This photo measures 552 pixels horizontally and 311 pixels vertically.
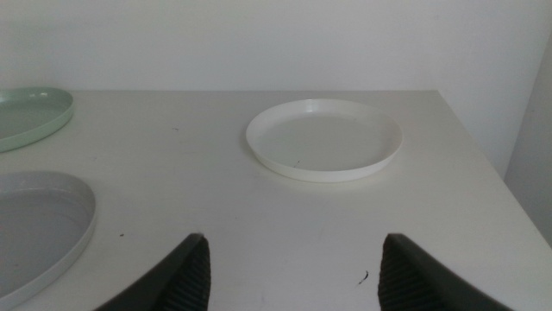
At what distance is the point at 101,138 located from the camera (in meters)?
0.51

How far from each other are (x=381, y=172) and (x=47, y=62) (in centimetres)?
55.5

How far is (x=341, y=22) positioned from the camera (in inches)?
22.42

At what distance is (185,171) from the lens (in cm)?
43.6

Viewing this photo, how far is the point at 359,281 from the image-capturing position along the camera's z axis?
0.30 meters

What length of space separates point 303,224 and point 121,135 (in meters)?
0.29

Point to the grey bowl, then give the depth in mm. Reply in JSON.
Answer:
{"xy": [35, 229], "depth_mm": 357}

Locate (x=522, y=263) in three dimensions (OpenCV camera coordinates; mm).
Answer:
(193, 85, 308)

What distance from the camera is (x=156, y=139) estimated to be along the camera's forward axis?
1.654 feet

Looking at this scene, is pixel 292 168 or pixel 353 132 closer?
pixel 292 168

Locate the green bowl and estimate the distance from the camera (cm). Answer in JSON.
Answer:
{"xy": [31, 112], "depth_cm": 58.3}

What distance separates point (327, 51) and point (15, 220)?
0.45 m

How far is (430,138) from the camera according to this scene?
19.19 inches

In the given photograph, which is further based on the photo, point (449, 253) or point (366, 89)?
point (366, 89)

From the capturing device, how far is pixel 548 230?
55.9 cm

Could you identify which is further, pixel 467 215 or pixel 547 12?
pixel 547 12

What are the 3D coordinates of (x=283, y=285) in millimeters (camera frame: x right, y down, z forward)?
(5, 99, 296)

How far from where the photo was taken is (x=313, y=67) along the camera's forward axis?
609 millimetres

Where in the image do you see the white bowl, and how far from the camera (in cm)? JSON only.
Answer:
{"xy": [325, 137], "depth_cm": 49.1}

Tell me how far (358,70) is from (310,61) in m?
0.08
